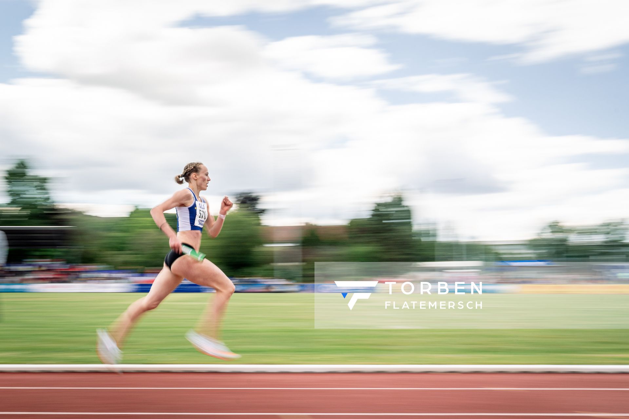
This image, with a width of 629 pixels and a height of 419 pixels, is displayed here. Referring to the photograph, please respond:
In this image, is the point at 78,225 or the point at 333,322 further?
the point at 78,225

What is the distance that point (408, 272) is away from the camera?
2780 cm

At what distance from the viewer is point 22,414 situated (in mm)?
3852

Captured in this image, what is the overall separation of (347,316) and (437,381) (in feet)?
18.1

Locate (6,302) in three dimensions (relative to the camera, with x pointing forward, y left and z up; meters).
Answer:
(18.84, 9.77, -2.96)

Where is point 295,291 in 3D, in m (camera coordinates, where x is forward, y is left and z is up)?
(38.16, 1.25, -5.29)

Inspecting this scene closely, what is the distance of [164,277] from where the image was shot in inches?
209

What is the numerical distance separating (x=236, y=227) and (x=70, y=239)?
1666cm

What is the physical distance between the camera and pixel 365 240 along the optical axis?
56.6 meters

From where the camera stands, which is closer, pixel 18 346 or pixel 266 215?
pixel 18 346

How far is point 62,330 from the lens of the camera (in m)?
9.48

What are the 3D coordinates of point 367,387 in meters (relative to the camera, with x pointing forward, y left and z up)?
(4.62, -0.41, -1.39)

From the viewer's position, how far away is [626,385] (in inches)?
186

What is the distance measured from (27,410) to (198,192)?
2.37 meters

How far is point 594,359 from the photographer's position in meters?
6.57

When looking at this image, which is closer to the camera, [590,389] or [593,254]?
[590,389]

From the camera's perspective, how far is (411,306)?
587 inches

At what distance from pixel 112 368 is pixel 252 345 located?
8.55 feet

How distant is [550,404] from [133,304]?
349 cm

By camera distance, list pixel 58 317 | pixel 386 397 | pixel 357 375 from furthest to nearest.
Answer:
1. pixel 58 317
2. pixel 357 375
3. pixel 386 397

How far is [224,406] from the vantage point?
4.06 metres

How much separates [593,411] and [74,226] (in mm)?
60435

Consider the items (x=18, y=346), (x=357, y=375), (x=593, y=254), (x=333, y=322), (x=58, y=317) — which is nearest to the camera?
(x=357, y=375)
